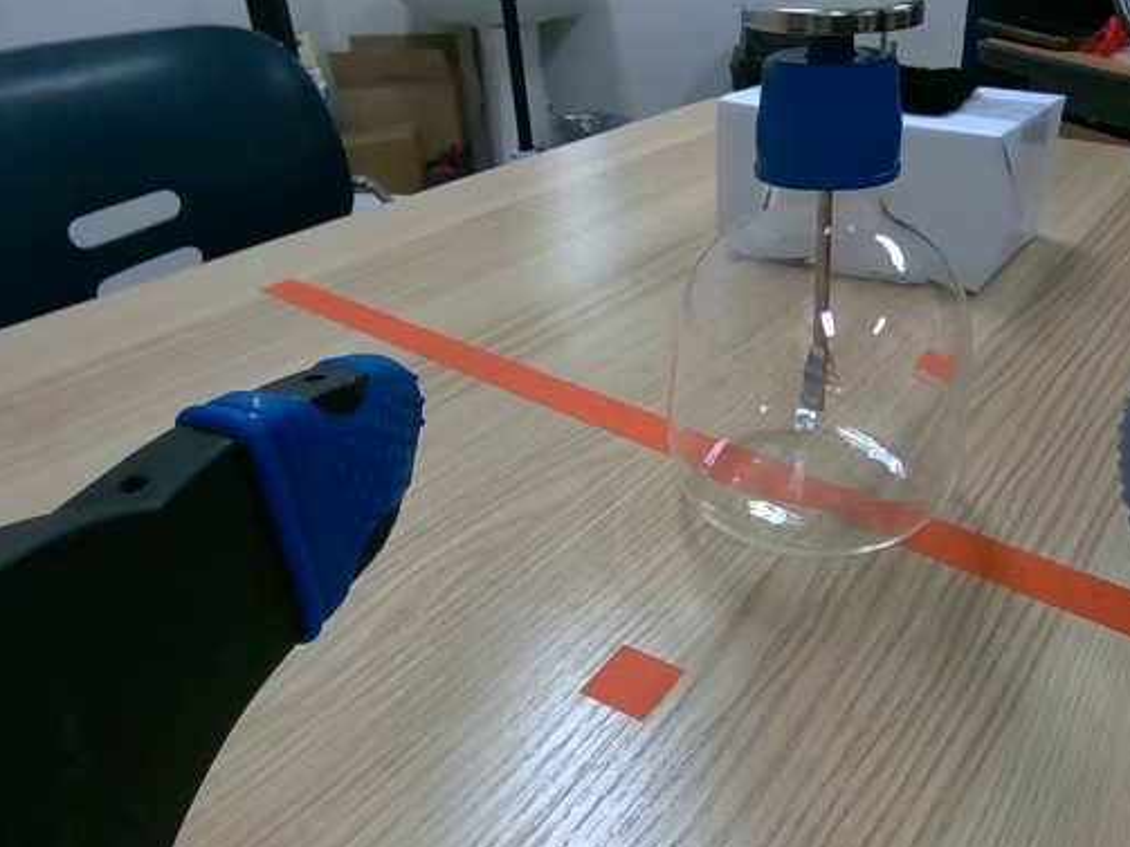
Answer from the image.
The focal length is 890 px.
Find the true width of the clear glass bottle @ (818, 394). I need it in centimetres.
approximately 8 centimetres
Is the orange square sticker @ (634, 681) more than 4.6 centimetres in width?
no
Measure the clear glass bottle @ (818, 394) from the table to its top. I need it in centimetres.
approximately 10 centimetres
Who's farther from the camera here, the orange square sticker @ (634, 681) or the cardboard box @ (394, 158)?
the cardboard box
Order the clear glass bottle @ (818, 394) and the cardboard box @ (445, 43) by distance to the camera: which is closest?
the clear glass bottle
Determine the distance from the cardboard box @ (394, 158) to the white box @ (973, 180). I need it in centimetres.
approximately 212 centimetres
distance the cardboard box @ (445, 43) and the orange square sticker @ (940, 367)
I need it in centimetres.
approximately 255 centimetres
